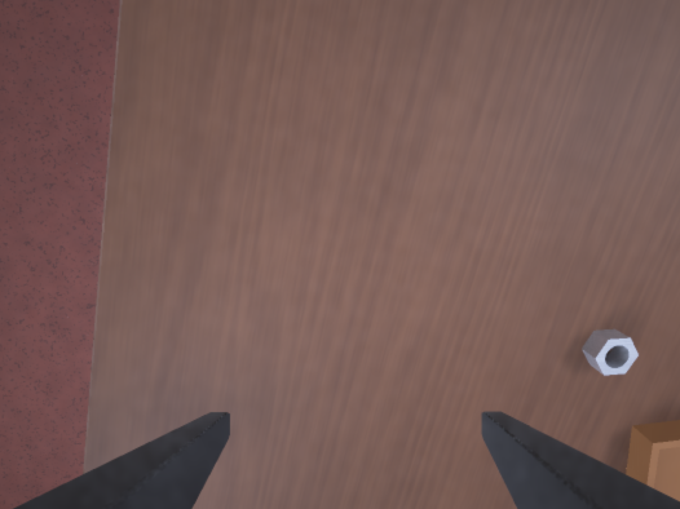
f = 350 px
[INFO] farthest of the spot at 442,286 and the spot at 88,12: the spot at 88,12
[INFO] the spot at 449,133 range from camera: 15 cm
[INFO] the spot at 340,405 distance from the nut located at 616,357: 14 cm
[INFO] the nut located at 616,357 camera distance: 17 cm
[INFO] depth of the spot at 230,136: 15 cm
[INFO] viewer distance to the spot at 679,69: 14 cm
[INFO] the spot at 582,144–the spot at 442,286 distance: 9 cm
